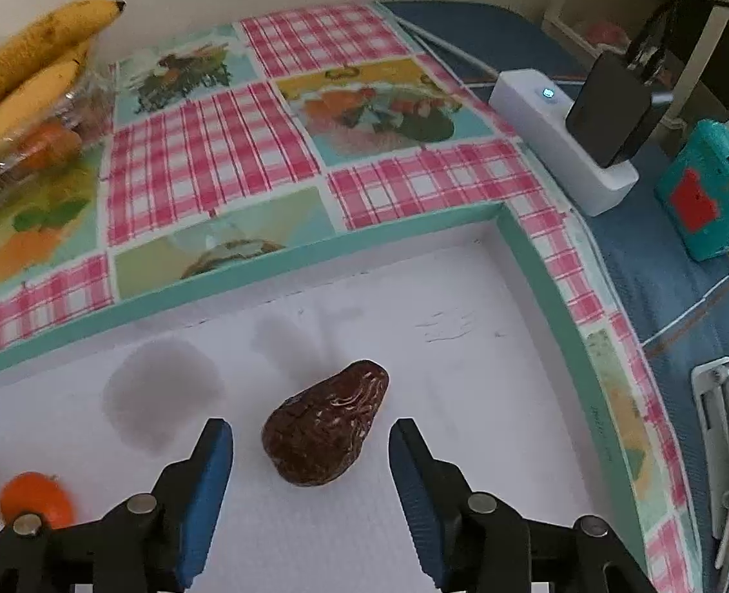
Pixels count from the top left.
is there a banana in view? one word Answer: Yes
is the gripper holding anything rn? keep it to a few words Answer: no, nothing held
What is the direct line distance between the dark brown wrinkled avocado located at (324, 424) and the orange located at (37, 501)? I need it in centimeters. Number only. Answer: 12.8
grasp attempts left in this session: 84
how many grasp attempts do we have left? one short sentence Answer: There are 84 grasp attempts left.
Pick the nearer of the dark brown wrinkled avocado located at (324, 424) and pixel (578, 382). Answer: dark brown wrinkled avocado located at (324, 424)
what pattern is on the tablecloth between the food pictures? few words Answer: pink and white checks
